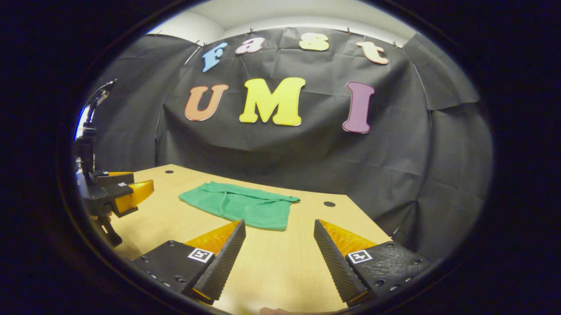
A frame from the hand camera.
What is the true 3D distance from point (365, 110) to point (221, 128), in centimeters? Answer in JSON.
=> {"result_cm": 79.1}
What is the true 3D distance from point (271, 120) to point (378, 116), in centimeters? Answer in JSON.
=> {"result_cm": 56.3}
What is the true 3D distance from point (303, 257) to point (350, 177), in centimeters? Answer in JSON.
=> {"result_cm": 54.7}
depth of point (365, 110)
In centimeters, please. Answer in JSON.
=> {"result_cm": 56.5}
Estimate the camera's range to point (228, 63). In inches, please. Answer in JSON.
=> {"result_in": 27.8}
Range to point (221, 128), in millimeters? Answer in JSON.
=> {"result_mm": 738}
